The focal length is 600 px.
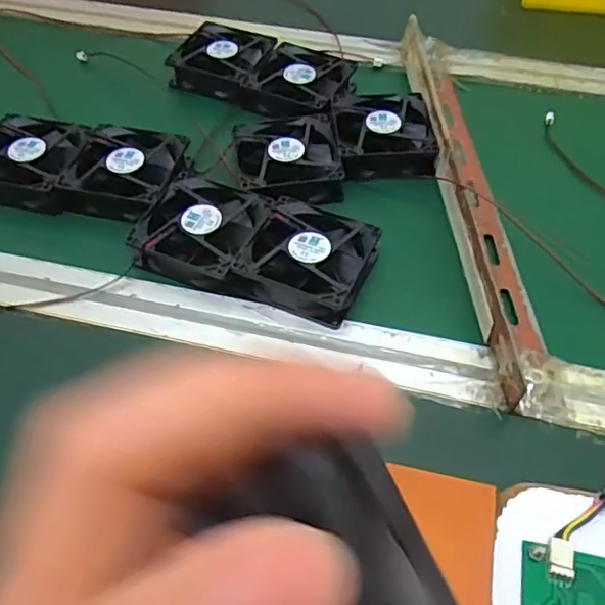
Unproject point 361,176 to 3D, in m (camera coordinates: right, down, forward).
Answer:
(0.047, -0.101, 0.481)

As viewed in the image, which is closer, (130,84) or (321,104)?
(321,104)

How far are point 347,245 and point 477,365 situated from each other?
0.12 meters

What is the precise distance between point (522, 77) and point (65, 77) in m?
0.43

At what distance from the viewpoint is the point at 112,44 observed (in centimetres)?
60.0

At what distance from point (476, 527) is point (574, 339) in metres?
0.29

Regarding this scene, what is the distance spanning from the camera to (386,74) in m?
0.58

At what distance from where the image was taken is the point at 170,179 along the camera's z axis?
45.2cm

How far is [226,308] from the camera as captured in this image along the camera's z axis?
0.41 m

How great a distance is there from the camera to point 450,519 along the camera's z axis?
30.3 cm

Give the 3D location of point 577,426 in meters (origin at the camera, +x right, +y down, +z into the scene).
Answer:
(0.160, 0.072, 0.351)

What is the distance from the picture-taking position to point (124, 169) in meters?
0.46

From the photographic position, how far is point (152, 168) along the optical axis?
467mm

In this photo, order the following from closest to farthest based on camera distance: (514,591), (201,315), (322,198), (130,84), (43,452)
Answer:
1. (43,452)
2. (514,591)
3. (201,315)
4. (322,198)
5. (130,84)

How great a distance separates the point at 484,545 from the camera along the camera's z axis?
0.30 meters

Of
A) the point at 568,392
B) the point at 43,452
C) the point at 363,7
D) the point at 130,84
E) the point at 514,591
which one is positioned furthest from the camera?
the point at 363,7

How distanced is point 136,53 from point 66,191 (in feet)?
0.71

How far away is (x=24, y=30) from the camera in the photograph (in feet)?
2.01

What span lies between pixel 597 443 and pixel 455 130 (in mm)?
283

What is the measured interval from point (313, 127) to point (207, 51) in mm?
144

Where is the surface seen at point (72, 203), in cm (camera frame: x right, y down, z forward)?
(-17.3, -7.4, 45.3)

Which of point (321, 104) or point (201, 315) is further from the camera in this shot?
point (321, 104)
